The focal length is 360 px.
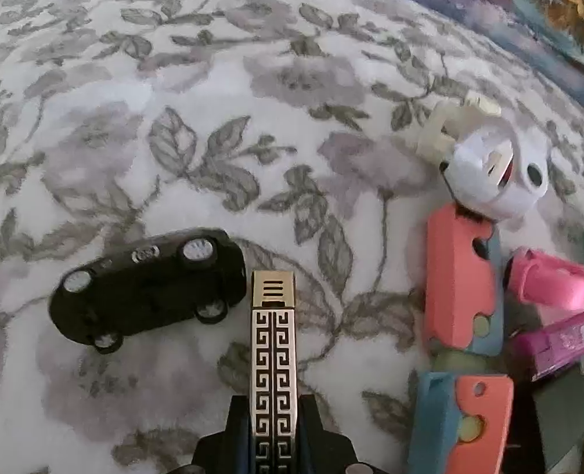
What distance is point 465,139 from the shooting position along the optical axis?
0.168 meters

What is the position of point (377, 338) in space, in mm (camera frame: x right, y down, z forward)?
(37, 42, 145)

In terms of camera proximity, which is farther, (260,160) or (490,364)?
(260,160)

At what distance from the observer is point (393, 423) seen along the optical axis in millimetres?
129

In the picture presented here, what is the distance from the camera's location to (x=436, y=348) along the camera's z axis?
0.140m

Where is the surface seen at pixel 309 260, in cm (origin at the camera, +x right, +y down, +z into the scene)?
(0.8, 1.0, 15.7)

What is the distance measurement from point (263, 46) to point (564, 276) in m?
0.233

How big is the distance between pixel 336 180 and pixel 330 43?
0.141m

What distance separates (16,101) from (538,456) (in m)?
0.367

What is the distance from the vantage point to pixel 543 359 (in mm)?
115

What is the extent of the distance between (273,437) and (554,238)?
0.223m

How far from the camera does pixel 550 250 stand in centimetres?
19.2

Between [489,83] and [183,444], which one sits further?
[489,83]

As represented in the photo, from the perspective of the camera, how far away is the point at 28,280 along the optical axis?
0.132m

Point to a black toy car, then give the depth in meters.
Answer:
[148, 287], 0.114 meters

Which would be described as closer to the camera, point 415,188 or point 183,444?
point 183,444

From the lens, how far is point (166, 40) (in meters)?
0.228

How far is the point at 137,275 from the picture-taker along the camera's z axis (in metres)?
0.112
